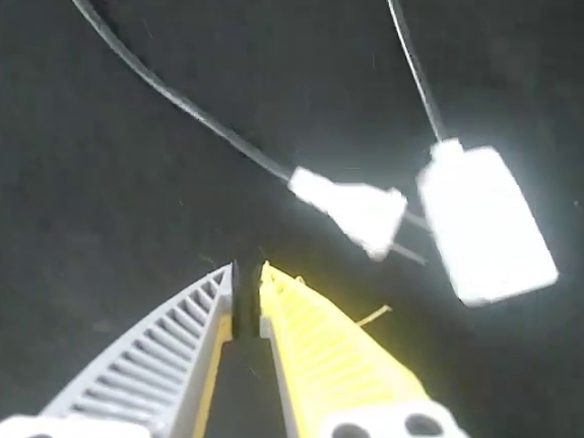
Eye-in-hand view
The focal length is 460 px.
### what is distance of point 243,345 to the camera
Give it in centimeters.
16.4 cm or so.

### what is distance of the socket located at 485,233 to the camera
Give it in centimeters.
16.4 cm or so.

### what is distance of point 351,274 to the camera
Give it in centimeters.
17.6 cm or so.

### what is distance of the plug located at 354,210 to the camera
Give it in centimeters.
18.1 cm or so.

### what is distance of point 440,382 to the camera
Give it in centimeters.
16.8 cm or so.

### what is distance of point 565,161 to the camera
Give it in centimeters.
19.3 cm or so.

